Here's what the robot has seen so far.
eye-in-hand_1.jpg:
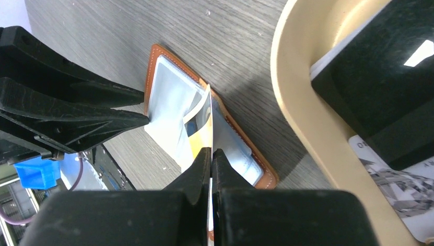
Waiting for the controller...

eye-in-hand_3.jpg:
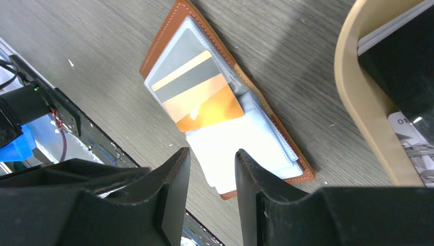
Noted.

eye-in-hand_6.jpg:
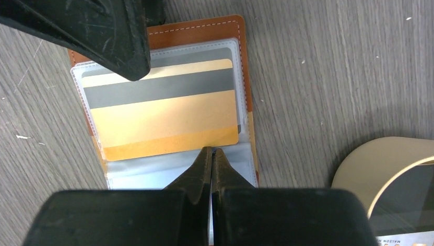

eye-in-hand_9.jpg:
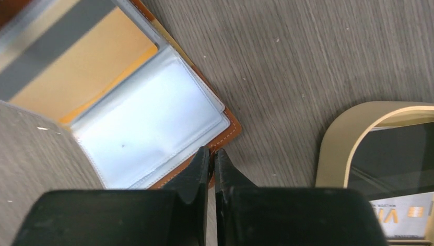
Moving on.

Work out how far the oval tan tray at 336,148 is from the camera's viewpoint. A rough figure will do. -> 147 millimetres
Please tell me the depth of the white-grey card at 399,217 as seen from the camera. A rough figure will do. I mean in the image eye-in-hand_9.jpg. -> 172 millimetres
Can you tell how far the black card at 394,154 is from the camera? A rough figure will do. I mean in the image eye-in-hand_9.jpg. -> 162 millimetres
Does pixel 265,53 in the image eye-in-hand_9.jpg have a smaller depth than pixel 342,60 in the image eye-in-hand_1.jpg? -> nope
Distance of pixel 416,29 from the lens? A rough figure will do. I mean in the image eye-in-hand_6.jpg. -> 143 millimetres
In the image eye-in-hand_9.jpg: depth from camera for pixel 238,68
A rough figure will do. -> 163 millimetres
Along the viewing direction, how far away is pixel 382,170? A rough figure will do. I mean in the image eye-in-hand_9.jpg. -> 164 millimetres
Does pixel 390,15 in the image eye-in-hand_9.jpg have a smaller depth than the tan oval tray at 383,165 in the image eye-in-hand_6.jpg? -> nope
